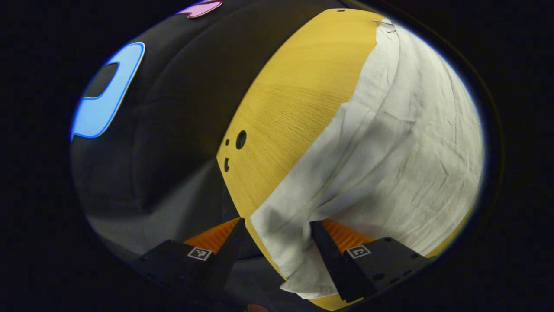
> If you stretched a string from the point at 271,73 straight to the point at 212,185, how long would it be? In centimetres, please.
49.2 centimetres.
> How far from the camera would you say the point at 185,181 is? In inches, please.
16.7 inches.
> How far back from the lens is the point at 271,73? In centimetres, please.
33.1 centimetres.
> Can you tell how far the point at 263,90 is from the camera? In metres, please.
0.337 metres.
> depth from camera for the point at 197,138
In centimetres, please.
38.7 centimetres.
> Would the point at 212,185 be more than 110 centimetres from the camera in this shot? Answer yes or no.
No.
